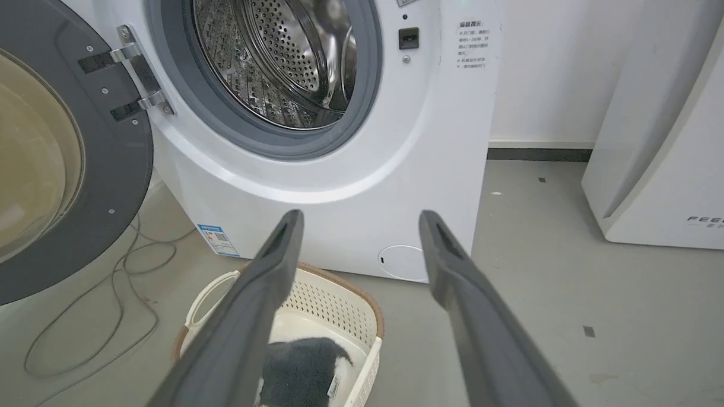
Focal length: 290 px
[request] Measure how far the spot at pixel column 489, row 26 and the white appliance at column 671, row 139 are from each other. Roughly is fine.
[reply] Roughly 42 centimetres.
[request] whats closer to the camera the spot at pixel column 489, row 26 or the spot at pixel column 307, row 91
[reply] The spot at pixel column 489, row 26, by the look of it.
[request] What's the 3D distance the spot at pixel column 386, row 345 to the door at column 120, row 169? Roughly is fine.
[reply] Estimated: 55 centimetres.
